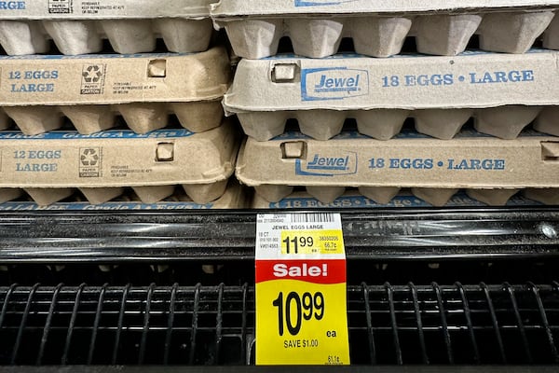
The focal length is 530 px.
What distance is the price tag from the camera at?
=> 40.7 centimetres.
What distance is the yellow price label at [301, 323] from the camera at?
=> 40.6 centimetres.
What distance is point [538, 244] from the camera at?
=> 43.3 centimetres.
What distance is point [34, 126] from the camera at?
=> 57.8 centimetres.
